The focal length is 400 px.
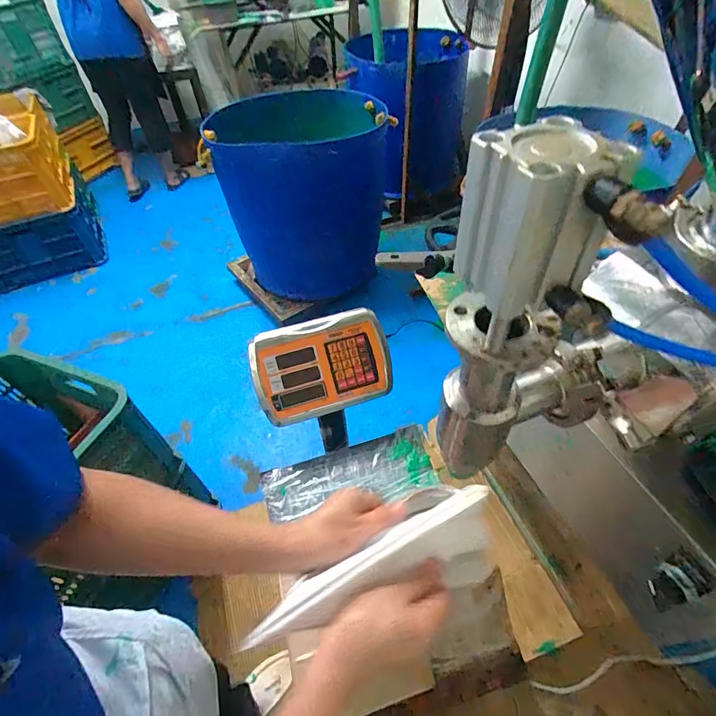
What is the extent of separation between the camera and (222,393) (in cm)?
153.1

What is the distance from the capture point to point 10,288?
183.0 cm

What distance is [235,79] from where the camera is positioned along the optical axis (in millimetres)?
2241

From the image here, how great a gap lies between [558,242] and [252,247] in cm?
158.5

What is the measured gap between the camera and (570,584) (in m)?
0.79

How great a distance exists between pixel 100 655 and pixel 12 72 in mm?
2520

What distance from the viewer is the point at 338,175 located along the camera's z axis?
1.33 meters

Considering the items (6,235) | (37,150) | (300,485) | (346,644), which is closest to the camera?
(346,644)

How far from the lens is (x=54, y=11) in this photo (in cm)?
187.3

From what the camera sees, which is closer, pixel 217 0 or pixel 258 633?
pixel 258 633

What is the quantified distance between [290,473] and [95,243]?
5.552ft

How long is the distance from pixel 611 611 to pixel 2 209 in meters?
2.30

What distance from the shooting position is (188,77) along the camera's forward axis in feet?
7.03

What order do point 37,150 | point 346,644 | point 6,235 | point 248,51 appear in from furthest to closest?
point 248,51, point 6,235, point 37,150, point 346,644

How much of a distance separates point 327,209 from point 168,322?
83.2cm

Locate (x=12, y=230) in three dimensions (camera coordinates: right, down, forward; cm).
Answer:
(-148.5, -54.6, 170.9)

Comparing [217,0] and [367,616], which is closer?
[367,616]

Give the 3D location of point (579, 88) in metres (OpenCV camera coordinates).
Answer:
(0.818, -0.996, 1.472)

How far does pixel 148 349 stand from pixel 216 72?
5.136 feet

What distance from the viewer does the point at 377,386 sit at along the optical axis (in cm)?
72.6

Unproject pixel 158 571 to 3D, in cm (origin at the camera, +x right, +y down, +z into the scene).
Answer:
(-17.6, 18.8, 35.0)

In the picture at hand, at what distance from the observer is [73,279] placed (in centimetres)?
187.3

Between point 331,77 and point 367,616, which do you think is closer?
point 367,616
